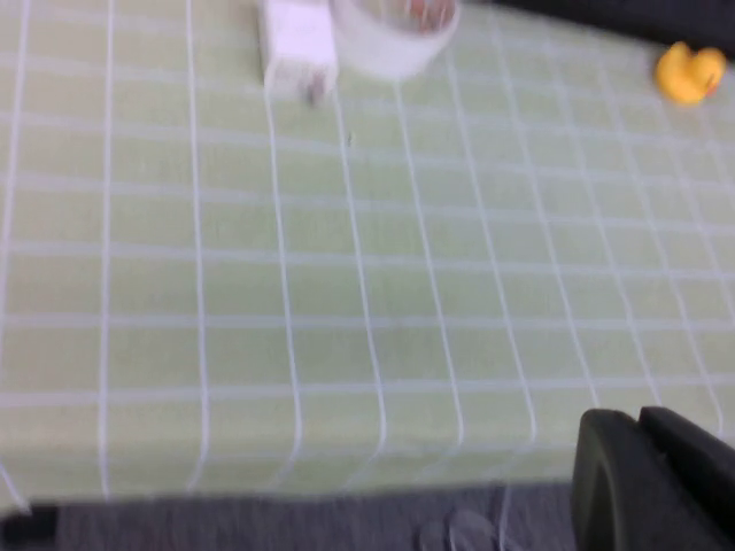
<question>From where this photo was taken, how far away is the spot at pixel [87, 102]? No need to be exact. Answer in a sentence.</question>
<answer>The spot at pixel [87, 102] sits 41 cm from the camera.</answer>
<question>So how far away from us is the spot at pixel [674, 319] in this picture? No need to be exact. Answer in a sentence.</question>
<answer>Relative to the camera, the spot at pixel [674, 319] sits at a depth of 49 cm.</answer>
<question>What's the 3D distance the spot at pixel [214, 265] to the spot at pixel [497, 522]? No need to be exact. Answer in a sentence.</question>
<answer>The segment joining the spot at pixel [214, 265] and the spot at pixel [497, 522] has a length of 100 cm.</answer>
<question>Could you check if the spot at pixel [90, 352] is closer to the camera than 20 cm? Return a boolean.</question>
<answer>False</answer>
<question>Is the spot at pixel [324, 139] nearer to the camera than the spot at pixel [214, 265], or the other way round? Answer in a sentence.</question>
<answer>Between the spot at pixel [214, 265] and the spot at pixel [324, 139], the one more in the foreground is the spot at pixel [214, 265].</answer>
